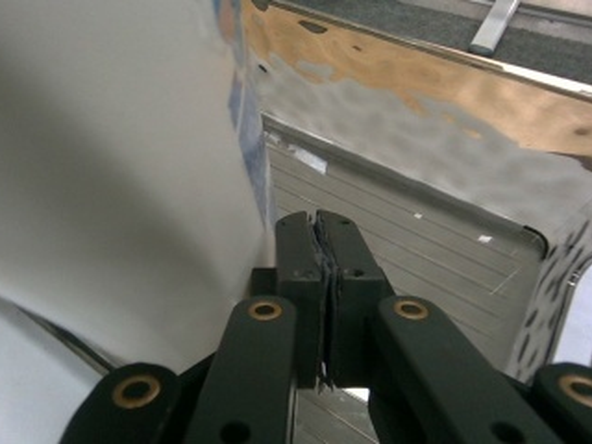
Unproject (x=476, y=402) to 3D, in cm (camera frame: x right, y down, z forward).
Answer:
(2.3, 2.3, 5.2)

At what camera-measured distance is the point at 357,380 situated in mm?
83

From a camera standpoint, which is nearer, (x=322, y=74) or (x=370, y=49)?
(x=370, y=49)

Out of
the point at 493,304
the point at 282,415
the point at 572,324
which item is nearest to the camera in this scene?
the point at 282,415

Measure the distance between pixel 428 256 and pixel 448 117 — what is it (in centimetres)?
6.3

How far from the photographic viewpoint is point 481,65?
0.15m

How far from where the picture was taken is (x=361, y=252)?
0.09 m

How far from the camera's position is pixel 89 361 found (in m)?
0.17

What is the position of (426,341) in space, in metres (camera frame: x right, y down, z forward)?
(0.021, 0.019, 0.065)

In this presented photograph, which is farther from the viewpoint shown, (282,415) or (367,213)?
(367,213)

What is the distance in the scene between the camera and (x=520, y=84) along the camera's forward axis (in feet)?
0.48

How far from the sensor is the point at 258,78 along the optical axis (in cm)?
21.8

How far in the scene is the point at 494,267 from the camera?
18.7 centimetres

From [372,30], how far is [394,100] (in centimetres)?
3.4

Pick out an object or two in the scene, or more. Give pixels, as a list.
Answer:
- white bottle [73, 156]

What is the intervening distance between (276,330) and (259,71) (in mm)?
176

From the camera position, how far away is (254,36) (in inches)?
7.66

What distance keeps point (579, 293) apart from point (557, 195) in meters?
0.05
